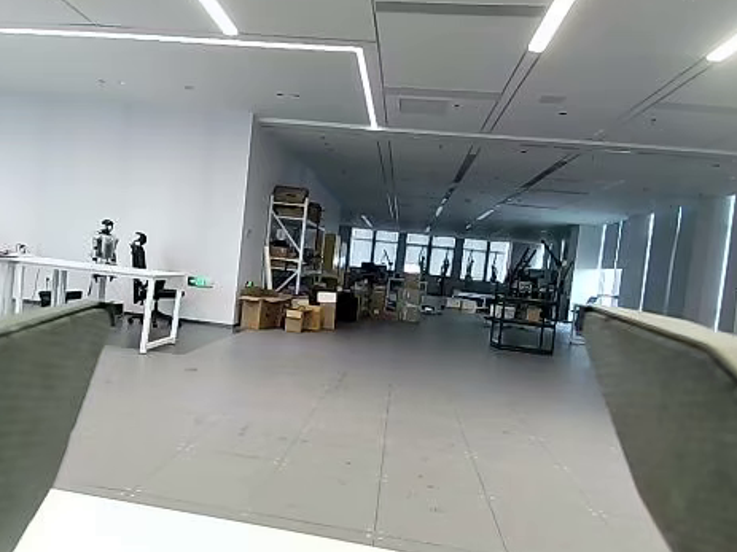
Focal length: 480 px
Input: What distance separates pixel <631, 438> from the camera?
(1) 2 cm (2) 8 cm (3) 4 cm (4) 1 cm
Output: 2
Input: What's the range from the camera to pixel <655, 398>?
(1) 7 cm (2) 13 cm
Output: 1
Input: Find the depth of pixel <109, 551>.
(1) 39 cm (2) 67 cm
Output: 1
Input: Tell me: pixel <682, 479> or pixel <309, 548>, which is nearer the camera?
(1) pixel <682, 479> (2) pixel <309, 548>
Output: 1
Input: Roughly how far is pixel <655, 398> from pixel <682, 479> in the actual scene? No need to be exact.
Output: 1 cm.
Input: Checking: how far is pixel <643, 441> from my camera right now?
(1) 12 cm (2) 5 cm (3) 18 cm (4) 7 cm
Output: 4
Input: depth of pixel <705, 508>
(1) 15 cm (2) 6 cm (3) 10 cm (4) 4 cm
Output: 2
